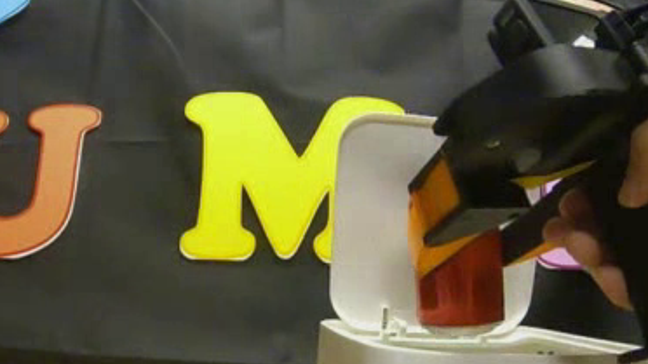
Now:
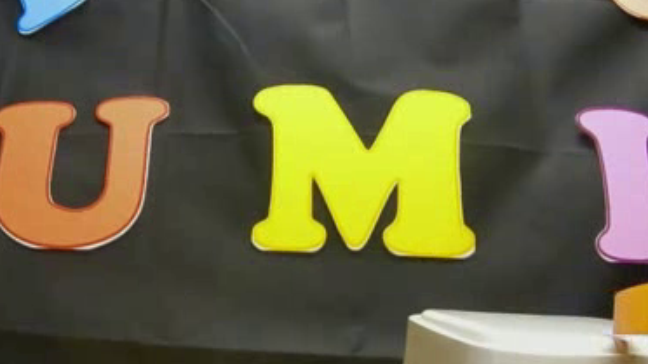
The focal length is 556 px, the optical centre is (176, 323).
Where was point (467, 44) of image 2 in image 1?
[405, 51]
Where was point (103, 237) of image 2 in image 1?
[32, 246]
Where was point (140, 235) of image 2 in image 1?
[68, 244]
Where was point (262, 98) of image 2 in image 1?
[194, 105]
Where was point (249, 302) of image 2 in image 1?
[177, 311]
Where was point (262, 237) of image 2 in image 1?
[190, 246]
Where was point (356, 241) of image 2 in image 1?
[285, 250]
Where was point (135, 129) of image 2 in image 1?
[66, 137]
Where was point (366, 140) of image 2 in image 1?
[298, 147]
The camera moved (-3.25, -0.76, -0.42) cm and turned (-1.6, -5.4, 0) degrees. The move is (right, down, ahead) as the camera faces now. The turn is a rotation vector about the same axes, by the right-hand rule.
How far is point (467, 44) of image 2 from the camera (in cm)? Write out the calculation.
In image 1: (405, 51)
Lens distortion: too large to triangulate
Depth ≈ 74.8 cm
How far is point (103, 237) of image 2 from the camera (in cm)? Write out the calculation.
In image 1: (32, 246)
Lens distortion: too large to triangulate
Depth ≈ 85.0 cm
